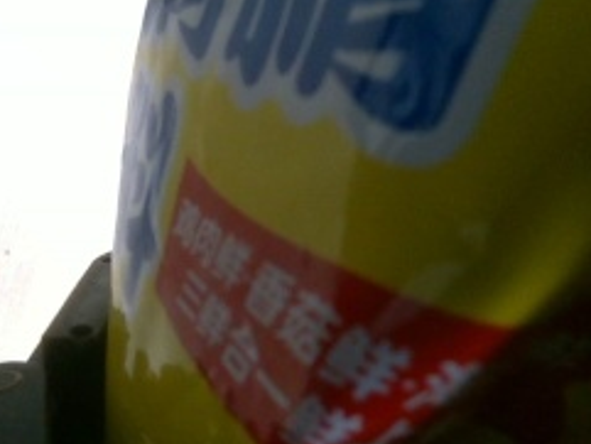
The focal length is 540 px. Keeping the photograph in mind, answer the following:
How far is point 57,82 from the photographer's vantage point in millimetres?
211

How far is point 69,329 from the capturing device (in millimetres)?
84

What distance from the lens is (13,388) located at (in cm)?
7.1

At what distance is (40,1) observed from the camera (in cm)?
19.1

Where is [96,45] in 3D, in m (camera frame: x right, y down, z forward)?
(-0.088, -0.078, 0.229)

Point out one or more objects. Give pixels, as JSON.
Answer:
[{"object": "bag", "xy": [393, 258]}]

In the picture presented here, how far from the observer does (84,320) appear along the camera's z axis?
87mm

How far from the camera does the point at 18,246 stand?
0.214m

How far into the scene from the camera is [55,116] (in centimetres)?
21.4

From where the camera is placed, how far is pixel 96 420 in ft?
0.261
